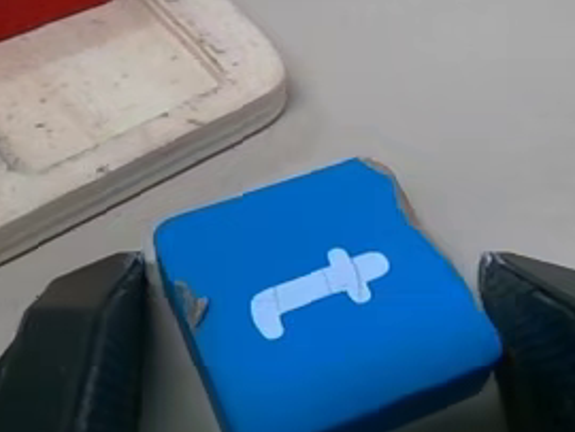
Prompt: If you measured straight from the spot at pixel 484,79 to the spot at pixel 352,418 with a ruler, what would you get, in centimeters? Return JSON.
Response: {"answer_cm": 5.8}

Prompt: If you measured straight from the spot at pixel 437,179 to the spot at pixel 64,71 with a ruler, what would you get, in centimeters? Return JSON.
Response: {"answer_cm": 5.3}

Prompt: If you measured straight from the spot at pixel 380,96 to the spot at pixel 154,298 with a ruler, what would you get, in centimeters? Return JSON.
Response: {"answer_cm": 4.2}

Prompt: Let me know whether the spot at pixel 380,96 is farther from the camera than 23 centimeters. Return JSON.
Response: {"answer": false}

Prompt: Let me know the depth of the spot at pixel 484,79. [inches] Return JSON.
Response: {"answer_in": 4.7}

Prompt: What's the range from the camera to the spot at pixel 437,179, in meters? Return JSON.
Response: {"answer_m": 0.109}

